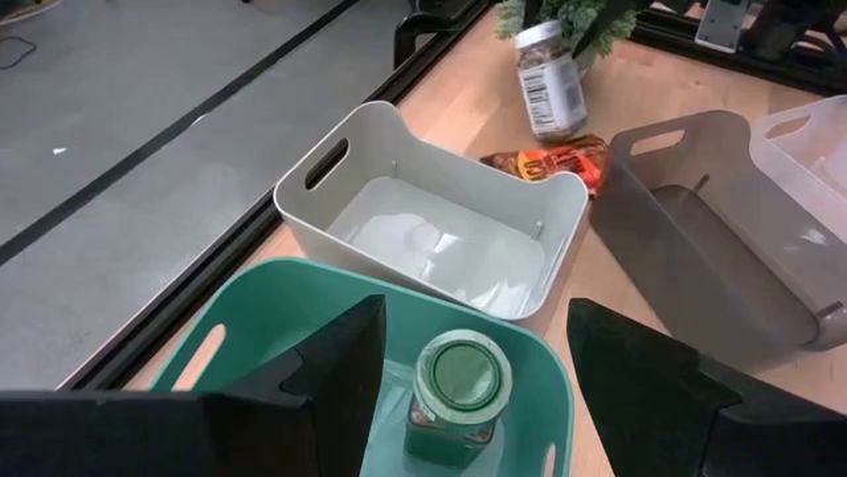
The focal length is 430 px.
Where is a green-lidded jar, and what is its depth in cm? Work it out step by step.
Position in the image: (463, 370)
Edge pixels: (414, 391), (504, 405)
Span in the image = √((504 - 414)² + (405 - 391)²) = 91 px
Real span ≈ 4.1 cm
Depth = focal length · real span / span in the image = 430 · 4.1 / 91 = 19.4 cm
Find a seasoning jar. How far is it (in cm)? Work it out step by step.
Position in the image: (548, 72)
Edge pixels: (521, 88), (577, 75)
Span in the image = √((577 - 521)² + (88 - 75)²) = 57 px
Real span ≈ 5.4 cm
Depth = focal length · real span / span in the image = 430 · 5.4 / 57 = 40.7 cm
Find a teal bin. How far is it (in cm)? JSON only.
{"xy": [289, 293], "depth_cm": 27.9}
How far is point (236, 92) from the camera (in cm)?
185.9
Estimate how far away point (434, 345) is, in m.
0.203
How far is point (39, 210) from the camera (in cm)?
143.5
